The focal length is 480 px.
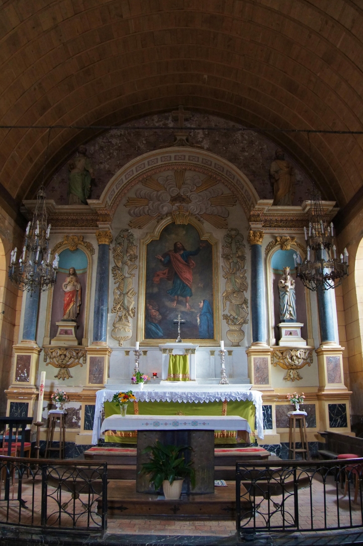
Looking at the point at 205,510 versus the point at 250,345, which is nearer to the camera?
the point at 205,510

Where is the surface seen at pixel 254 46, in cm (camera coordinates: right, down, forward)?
(159, -491, 1047)

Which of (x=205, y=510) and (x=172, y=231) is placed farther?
(x=172, y=231)

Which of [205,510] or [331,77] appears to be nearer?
[205,510]

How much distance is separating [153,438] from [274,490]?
1.94 m

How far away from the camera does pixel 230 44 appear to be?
35.0 ft

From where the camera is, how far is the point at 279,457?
995 cm

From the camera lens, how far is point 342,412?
10344 millimetres

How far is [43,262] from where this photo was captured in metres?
8.97

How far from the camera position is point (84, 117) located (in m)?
12.1

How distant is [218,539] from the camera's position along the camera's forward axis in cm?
507

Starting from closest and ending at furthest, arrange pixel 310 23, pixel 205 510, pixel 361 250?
pixel 205 510 < pixel 310 23 < pixel 361 250

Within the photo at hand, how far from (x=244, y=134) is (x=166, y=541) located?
10460 millimetres

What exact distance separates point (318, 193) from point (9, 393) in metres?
7.69

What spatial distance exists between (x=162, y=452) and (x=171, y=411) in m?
3.28

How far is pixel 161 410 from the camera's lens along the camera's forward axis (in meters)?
9.36

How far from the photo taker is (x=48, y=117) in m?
11.3

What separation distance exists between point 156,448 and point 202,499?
0.84 m

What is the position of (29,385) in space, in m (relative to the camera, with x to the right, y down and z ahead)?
(-3.32, 2.45, 10.54)

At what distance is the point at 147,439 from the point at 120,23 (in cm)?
822

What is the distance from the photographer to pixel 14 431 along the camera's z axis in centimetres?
962

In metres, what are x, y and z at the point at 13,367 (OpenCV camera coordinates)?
(-3.76, 2.11, 10.77)

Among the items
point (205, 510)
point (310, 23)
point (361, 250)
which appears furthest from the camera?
point (361, 250)
